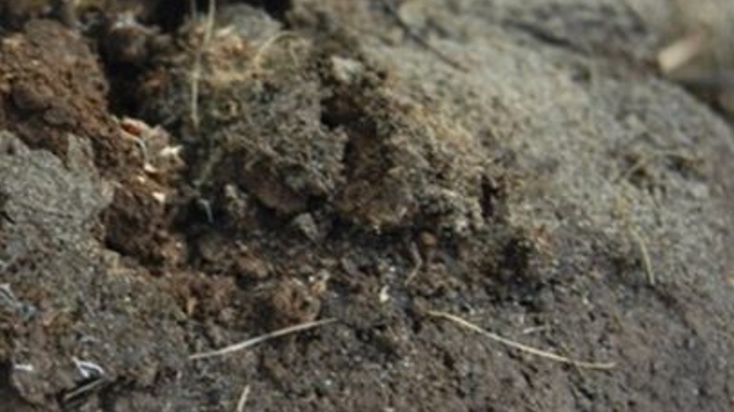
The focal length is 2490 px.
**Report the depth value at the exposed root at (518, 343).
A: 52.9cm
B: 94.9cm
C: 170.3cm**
A

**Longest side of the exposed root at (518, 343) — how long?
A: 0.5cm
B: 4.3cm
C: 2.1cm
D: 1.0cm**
B

